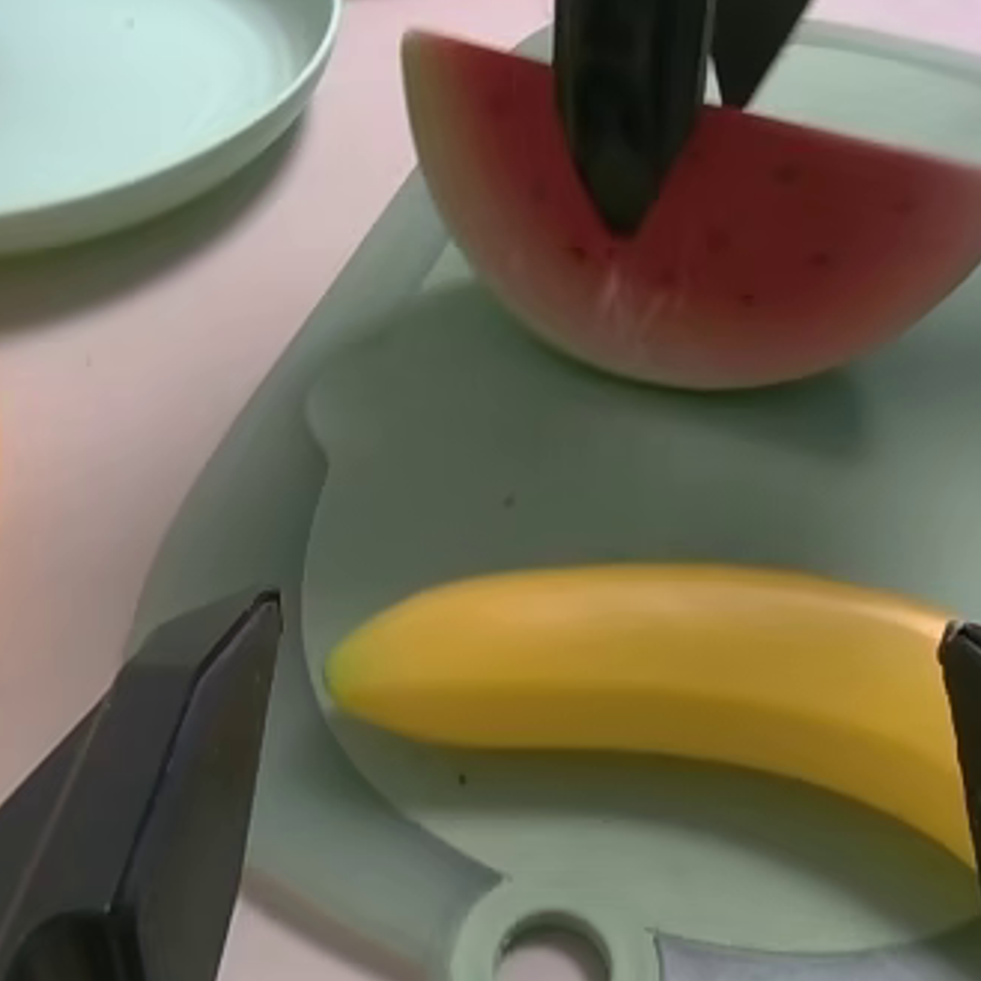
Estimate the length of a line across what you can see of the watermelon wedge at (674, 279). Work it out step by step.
Physical size: about 5.9 cm
Endpoints: (650, 379), (716, 109)
Size in pixels = sqrt((716 - 650)^2 + (379 - 109)^2) = 278 px
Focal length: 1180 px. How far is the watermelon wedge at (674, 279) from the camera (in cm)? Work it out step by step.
Depth = focal length * physical size / size in pixels = 1180 * 5.9 / 278 = 25.0 cm
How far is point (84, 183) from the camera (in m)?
0.324
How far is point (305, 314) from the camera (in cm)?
29.8
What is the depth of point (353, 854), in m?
0.208
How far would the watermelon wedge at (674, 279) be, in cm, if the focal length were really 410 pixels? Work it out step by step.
Depth = focal length * physical size / size in pixels = 410 * 5.9 / 278 = 8.7 cm
